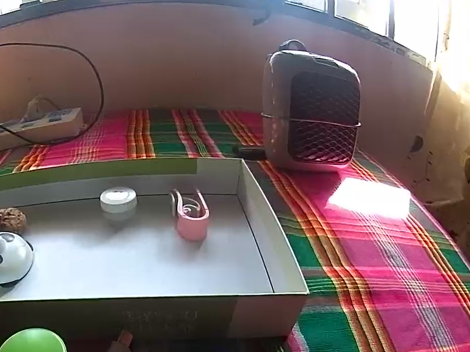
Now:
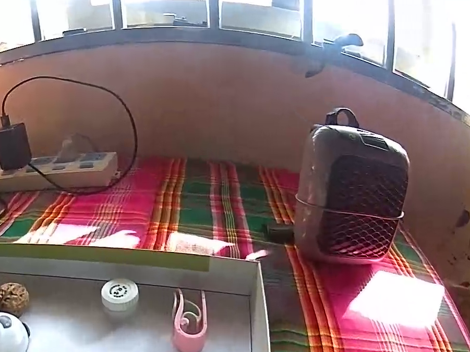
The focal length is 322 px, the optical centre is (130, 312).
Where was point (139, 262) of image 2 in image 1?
[130, 172]
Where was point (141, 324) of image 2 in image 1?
[142, 224]
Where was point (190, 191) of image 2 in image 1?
[158, 130]
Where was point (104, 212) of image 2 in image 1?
[81, 153]
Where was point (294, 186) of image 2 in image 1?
[255, 116]
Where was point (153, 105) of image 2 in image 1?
[111, 63]
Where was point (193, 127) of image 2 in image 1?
[152, 79]
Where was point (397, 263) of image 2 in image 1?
[361, 172]
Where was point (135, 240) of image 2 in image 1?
hidden
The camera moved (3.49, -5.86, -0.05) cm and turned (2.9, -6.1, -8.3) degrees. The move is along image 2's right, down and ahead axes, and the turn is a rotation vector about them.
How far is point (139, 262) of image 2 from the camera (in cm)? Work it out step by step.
Same point in image 1: (130, 172)
Lens distortion: too large to triangulate
Estimated depth ≈ 24.4 cm
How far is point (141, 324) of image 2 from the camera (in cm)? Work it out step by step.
Same point in image 1: (142, 224)
Lens distortion: small
Corrected for the turn = (142, 224) rotated by (-2.9, 6.1, 8.3) degrees = (188, 245)
Disparity in y = 245 - 324 = -79 px
Pixels from centre = 245 - 312 = -67 px
Depth = (focal length · move down - pixels from centre · move ahead) / disparity = (322 · (-5.86) - (-67) · (-0.05)) / (-79) = (-1886.92 - 3.35) / (-79) = -1890.27 / (-79) = 23.9 cm
